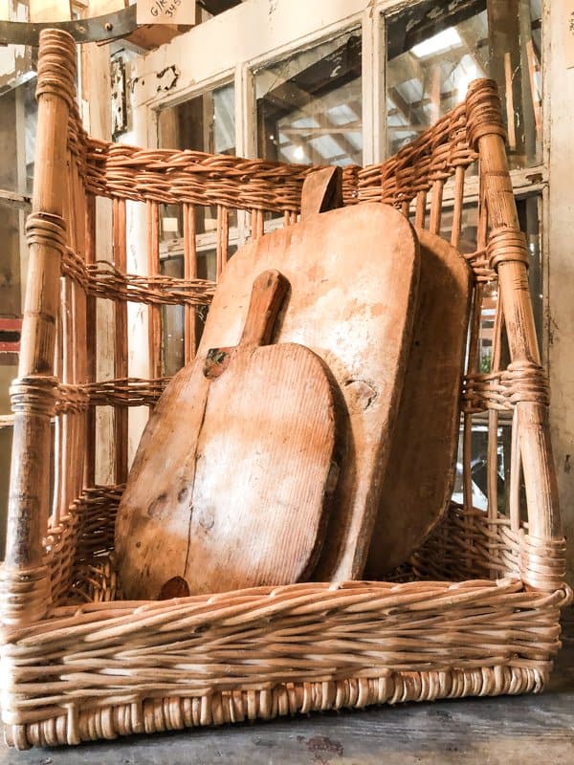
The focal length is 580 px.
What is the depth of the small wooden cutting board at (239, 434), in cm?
64.1
